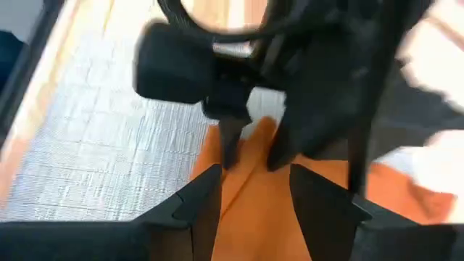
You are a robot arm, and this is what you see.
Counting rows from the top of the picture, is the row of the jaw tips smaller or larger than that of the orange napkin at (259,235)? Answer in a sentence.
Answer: The row number is smaller for the jaw tips.
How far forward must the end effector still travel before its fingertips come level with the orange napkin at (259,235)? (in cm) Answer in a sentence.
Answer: Along the tool axis, the orange napkin at (259,235) sits beyond the tool tip by 5.4 cm.
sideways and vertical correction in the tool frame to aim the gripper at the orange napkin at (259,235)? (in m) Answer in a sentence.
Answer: Aligning the claw with the orange napkin at (259,235) in the gripper frame takes 0.011 m right and 0.091 m down.
